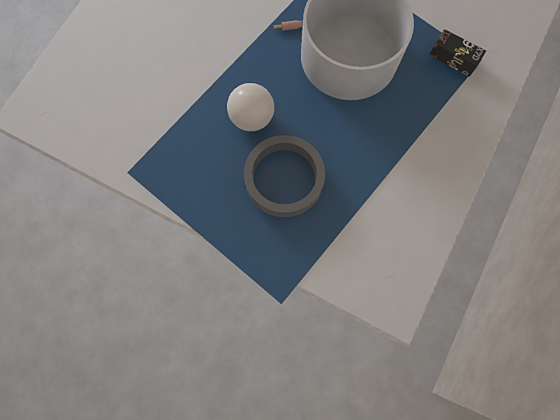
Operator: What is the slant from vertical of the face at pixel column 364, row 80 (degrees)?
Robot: 0 degrees
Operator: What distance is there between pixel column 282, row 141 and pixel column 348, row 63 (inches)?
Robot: 5.8in
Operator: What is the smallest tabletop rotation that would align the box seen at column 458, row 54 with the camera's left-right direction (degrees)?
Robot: 32 degrees
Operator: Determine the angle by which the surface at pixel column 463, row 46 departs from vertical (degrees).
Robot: 90 degrees
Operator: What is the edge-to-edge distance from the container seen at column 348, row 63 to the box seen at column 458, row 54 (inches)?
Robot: 1.6in
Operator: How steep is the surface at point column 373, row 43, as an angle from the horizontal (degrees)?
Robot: 0 degrees
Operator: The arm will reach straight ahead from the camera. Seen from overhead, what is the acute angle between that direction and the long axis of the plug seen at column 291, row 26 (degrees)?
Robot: 81 degrees
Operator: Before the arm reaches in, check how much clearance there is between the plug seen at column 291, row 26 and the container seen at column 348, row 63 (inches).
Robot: 0.4in
